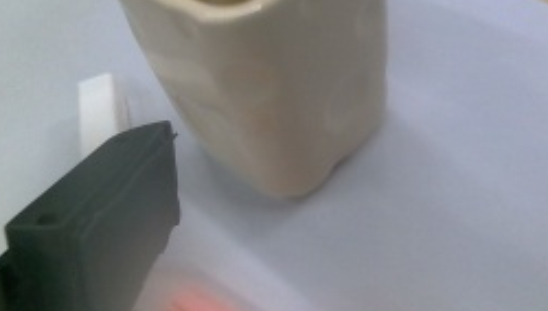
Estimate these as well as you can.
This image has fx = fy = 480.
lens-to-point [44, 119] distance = 28.5 cm
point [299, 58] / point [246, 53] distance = 2.0 cm
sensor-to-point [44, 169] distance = 26.2 cm
